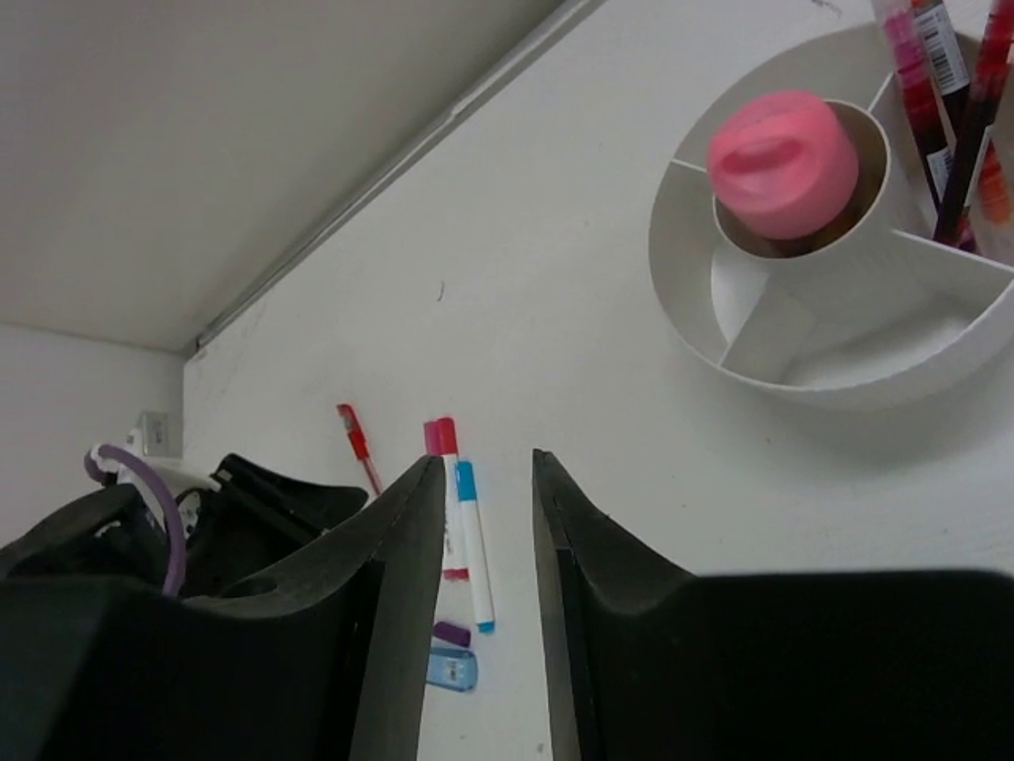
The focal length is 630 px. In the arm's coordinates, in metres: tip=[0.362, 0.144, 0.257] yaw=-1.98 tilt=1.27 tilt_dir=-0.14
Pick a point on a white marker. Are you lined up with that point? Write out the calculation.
White marker: at (466, 479)
Where the gripper would land if it went straight down: (808, 519)
Error right in the image ≈ -0.233 m
Error up in the image ≈ 0.045 m
Image right, in the arm's axes = (cos(yaw), sin(yaw)) = (cos(-1.98), sin(-1.98)) = (-0.398, -0.917)
Image up, in the arm's axes = (-sin(yaw), cos(yaw)) = (0.917, -0.398)
Move = error right * image right + error up * image up = -0.233 * (-0.398, -0.917) + 0.045 * (0.917, -0.398) = (0.134, 0.196) m
New position = tip + move = (0.362, 0.144) + (0.134, 0.196) = (0.496, 0.340) m
Distance to move = sqrt(0.134^2 + 0.196^2) = 0.237 m
Lined up (within 0.02 m)? 0.237 >= 0.02, so no
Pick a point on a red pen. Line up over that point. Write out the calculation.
Red pen: at (354, 428)
Where the gripper would land if it went straight down: (808, 519)
Error right in the image ≈ -0.375 m
Error up in the image ≈ 0.106 m
Image right, in the arm's axes = (cos(yaw), sin(yaw)) = (cos(-1.98), sin(-1.98)) = (-0.398, -0.917)
Image up, in the arm's axes = (-sin(yaw), cos(yaw)) = (0.917, -0.398)
Move = error right * image right + error up * image up = -0.375 * (-0.398, -0.917) + 0.106 * (0.917, -0.398) = (0.246, 0.302) m
New position = tip + move = (0.362, 0.144) + (0.246, 0.302) = (0.608, 0.446) m
Distance to move = sqrt(0.246^2 + 0.302^2) = 0.390 m
Lined up before moving (within 0.02 m)? 0.390 >= 0.02, so no
